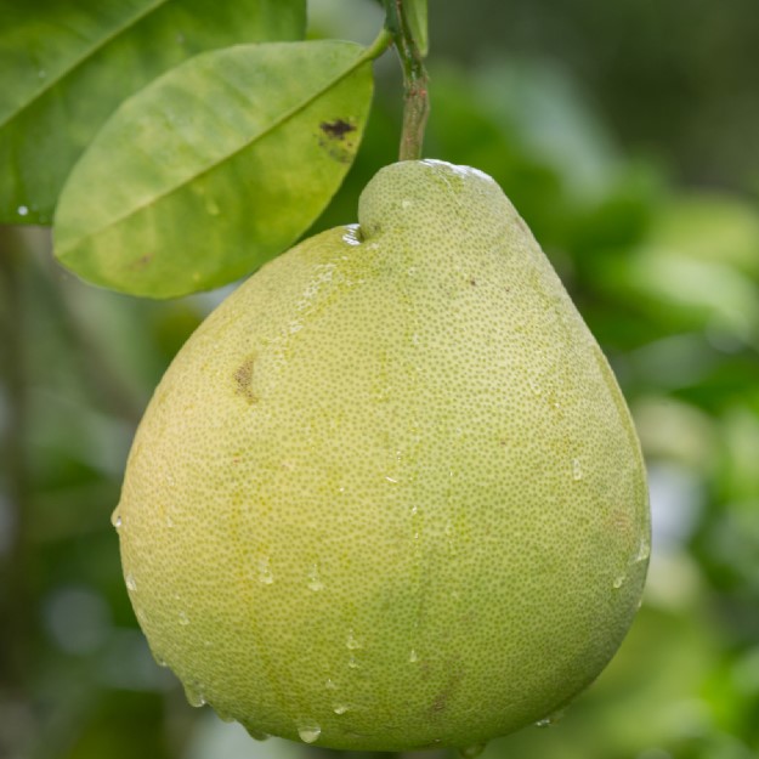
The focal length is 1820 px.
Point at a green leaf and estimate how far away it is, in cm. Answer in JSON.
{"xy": [214, 168], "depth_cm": 51.8}
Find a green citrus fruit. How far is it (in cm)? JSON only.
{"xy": [391, 486], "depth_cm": 46.2}
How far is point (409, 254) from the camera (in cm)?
50.1
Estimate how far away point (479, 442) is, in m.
0.466
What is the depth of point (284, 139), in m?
0.520
